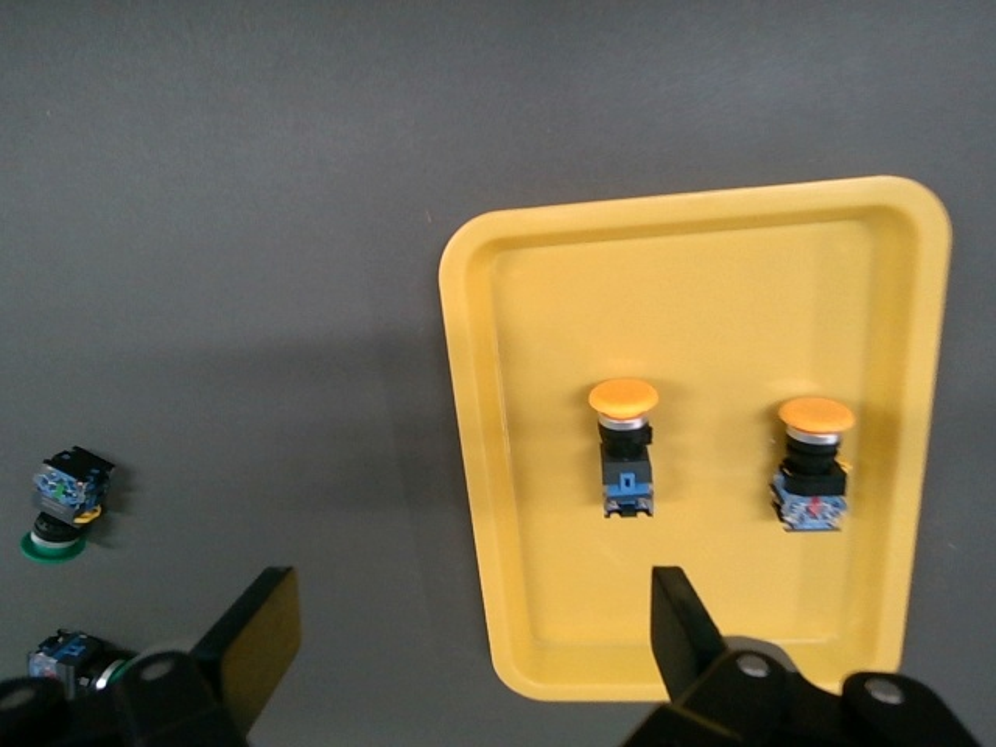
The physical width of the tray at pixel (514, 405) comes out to 268 millimetres.
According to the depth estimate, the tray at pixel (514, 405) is 385 millimetres from the camera.
